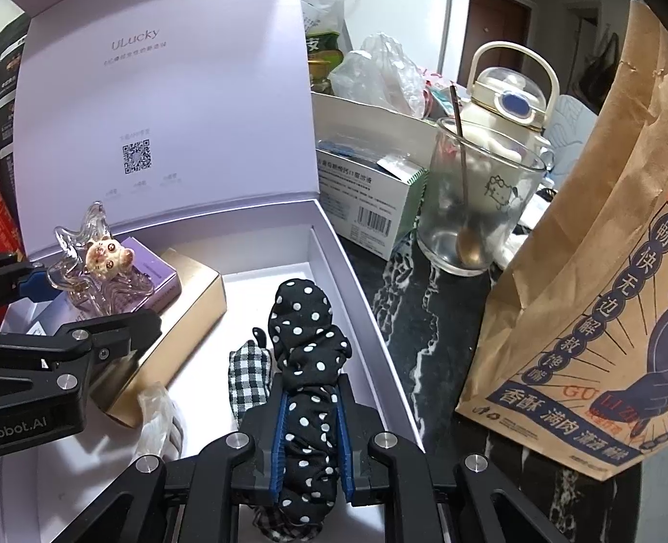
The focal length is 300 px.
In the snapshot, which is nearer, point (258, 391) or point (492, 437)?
point (258, 391)

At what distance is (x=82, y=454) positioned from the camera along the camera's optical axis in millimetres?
101

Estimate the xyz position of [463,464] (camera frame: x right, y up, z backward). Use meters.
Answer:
(0.036, -0.049, -0.061)

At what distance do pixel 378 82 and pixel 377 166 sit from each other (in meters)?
0.114

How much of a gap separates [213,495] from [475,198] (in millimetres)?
208

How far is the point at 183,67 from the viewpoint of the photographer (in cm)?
13.5

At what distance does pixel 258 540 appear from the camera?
3.69 inches

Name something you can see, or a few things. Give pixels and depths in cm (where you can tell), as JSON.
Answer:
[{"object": "lid", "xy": [161, 95], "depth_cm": 13.7}, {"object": "paper bag", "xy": [597, 283]}, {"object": "black polka-dot scrunchie", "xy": [306, 341], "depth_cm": 12.0}, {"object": "white carton", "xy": [364, 201], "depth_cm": 21.7}, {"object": "kettle", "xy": [510, 99], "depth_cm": 20.3}, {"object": "gold box", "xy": [190, 303], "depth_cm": 14.6}]

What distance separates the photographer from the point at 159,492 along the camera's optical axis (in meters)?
0.048

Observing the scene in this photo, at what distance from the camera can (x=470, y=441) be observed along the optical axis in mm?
140

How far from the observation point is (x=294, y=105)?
0.164 metres

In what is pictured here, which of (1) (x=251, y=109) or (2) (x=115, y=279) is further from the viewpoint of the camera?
(1) (x=251, y=109)

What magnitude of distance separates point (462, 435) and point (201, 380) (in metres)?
0.155

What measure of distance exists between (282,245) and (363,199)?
69mm

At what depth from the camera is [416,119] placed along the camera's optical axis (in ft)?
0.603

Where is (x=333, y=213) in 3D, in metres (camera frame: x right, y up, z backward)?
(0.000, 0.047, -0.241)

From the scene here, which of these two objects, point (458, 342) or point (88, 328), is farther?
point (458, 342)

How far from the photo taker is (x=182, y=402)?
0.138 metres
